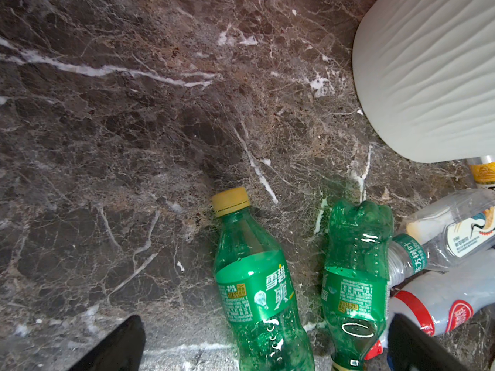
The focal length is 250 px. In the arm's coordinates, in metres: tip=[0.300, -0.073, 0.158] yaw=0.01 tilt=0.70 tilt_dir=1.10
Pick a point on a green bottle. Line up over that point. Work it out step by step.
Green bottle: pixel (252, 277)
Spot straight below the gripper: (204, 268)
Gap right in the image ≈ 0.027 m
Gap up in the image ≈ 0.001 m
Image right, in the arm's axes = (cos(yaw), sin(yaw)) = (cos(0.01), sin(0.01)) = (1.000, 0.010)
Image up, in the arm's axes = (-sin(yaw), cos(yaw)) = (-0.010, 1.000)
Move = gap right × image right + gap up × image up = 0.027 × (1.000, 0.010) + 0.001 × (-0.010, 1.000) = (0.027, 0.001) m
Target = tip + move = (0.300, -0.073) + (0.027, 0.001) = (0.327, -0.072) m
Length of the move = √(0.027² + 0.001²) = 0.027 m
Lined up before moving (within 0.02 m)? 0.027 ≥ 0.02, so no
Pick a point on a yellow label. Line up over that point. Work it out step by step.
Yellow label: pixel (491, 172)
Spot straight below the gripper: (204, 268)
Gap right in the image ≈ 0.373 m
Gap up in the image ≈ 0.099 m
Image right, in the arm's axes = (cos(yaw), sin(yaw)) = (cos(0.01), sin(0.01)) = (1.000, 0.010)
Image up, in the arm's axes = (-sin(yaw), cos(yaw)) = (-0.010, 1.000)
Move = gap right × image right + gap up × image up = 0.373 × (1.000, 0.010) + 0.099 × (-0.010, 1.000) = (0.372, 0.103) m
Target = tip + move = (0.300, -0.073) + (0.372, 0.103) = (0.672, 0.030) m
Length of the move = √(0.372² + 0.103²) = 0.386 m
Lined up before moving (within 0.02 m)? 0.386 ≥ 0.02, so no
